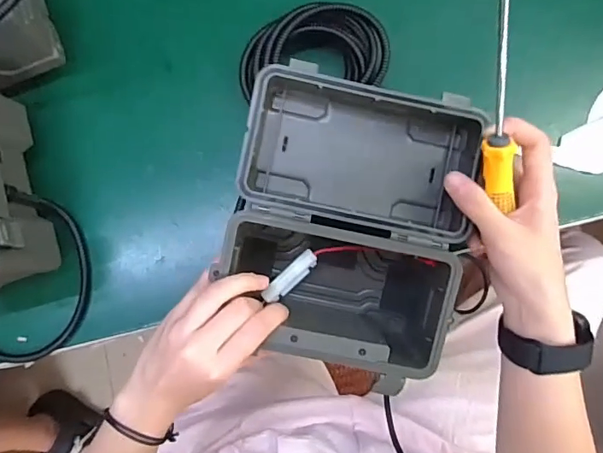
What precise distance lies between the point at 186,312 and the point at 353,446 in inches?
9.92

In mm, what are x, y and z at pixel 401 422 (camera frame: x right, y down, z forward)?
(111, 216, 524)

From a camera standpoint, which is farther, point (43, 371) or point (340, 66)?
point (43, 371)

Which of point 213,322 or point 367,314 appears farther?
point 367,314

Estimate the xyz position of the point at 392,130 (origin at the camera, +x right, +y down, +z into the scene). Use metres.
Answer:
(0.072, -0.077, 0.378)

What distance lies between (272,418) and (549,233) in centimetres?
35.7

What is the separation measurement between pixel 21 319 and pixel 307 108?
1.066 ft

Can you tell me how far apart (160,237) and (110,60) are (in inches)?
7.46

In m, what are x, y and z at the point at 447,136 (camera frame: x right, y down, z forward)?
(0.115, -0.071, 0.372)

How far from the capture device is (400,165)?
378 millimetres

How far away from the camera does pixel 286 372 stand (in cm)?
60.0

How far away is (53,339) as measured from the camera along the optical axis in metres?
0.433

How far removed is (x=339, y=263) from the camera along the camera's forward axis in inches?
16.73

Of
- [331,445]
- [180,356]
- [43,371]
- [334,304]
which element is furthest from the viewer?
[43,371]

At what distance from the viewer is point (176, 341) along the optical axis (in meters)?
0.335

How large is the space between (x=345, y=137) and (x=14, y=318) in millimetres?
344

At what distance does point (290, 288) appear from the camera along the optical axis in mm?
408

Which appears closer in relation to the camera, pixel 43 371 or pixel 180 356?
pixel 180 356

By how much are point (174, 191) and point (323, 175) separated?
0.154m

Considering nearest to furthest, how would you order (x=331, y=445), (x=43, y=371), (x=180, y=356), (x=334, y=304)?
1. (x=180, y=356)
2. (x=334, y=304)
3. (x=331, y=445)
4. (x=43, y=371)

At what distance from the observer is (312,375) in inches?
23.86

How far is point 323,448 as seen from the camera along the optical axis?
0.474 metres

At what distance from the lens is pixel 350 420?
0.537m
